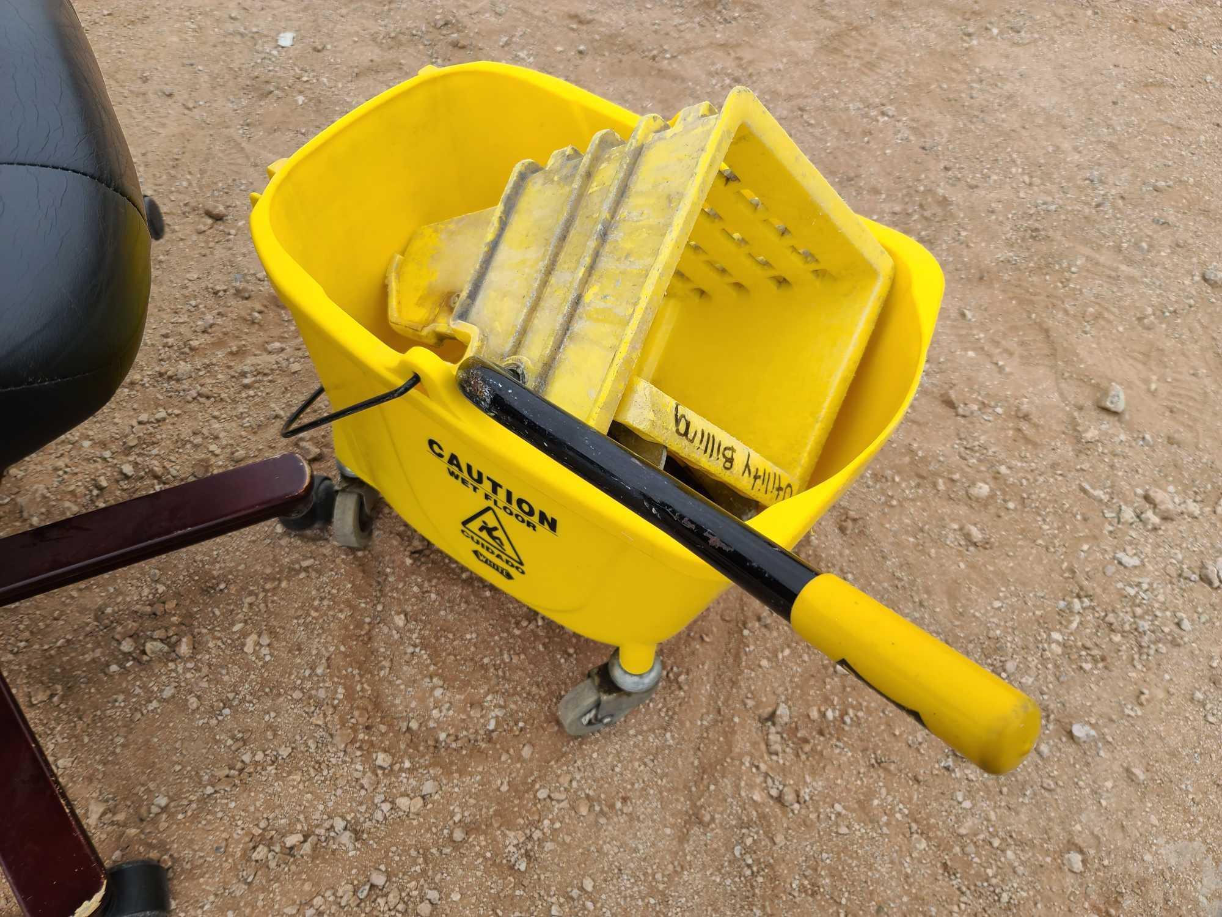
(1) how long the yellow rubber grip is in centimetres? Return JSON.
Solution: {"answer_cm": 12.1}
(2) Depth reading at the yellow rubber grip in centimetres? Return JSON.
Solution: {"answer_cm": 44.0}
